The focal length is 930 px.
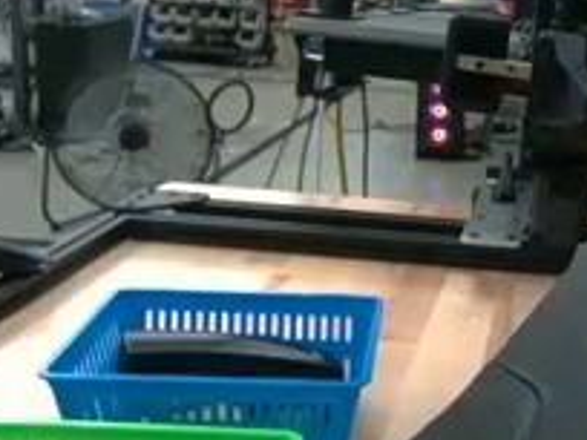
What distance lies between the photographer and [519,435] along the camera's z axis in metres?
0.064

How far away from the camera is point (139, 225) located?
0.736m

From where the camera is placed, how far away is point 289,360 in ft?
1.596

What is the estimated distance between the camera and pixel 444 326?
1.916 ft

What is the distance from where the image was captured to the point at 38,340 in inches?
23.58
